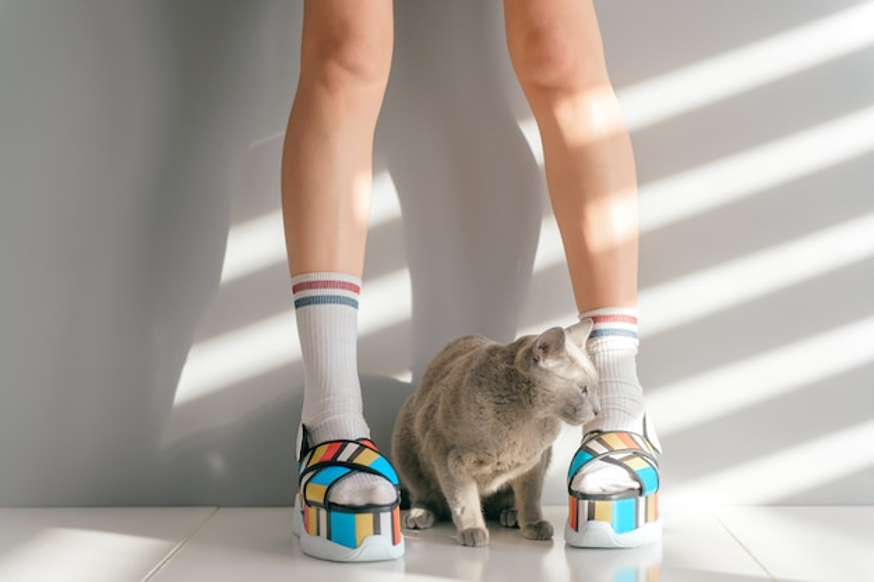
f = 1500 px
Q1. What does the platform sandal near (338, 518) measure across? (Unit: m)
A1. 0.13 meters

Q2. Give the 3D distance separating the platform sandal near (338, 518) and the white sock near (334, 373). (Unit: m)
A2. 0.20 meters

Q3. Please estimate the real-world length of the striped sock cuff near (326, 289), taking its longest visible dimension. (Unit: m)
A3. 0.08 meters

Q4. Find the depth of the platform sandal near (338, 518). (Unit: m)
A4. 1.66 meters

